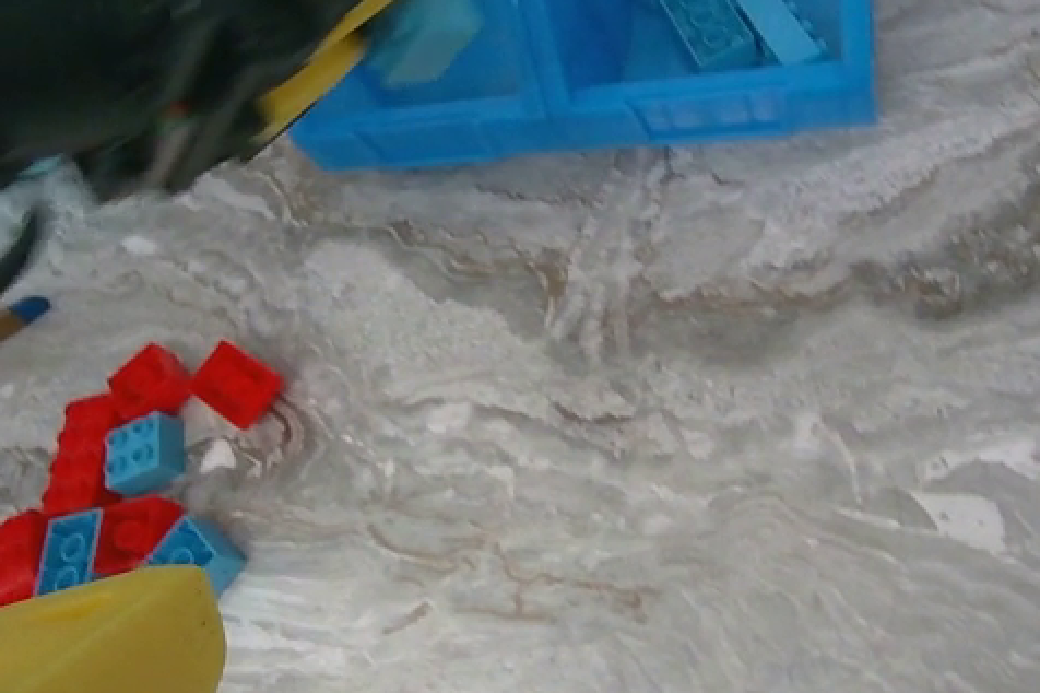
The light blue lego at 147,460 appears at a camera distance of 43.0 centimeters.
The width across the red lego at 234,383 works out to 3.1 centimeters.
